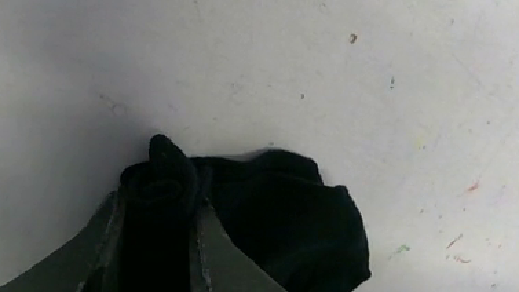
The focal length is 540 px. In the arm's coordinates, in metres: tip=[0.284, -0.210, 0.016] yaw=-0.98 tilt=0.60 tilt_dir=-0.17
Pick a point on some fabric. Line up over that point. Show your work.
Fabric: at (298, 226)
Where the gripper would land: (162, 208)
Gap right in the image ≈ 0.043 m
Gap up in the image ≈ -0.015 m
Image right, in the arm's axes = (cos(yaw), sin(yaw)) = (cos(-0.98), sin(-0.98)) = (0.557, -0.830)
Image up, in the arm's axes = (-sin(yaw), cos(yaw)) = (0.830, 0.557)
Move = gap right × image right + gap up × image up = 0.043 × (0.557, -0.830) + (-0.015) × (0.830, 0.557) = (0.012, -0.044) m
New position = tip + move = (0.284, -0.210) + (0.012, -0.044) = (0.296, -0.254) m
Length of the move = √(0.012² + (-0.044)²) = 0.046 m
Lined up to begin with (within 0.02 m)? 0.046 ≥ 0.02, so no
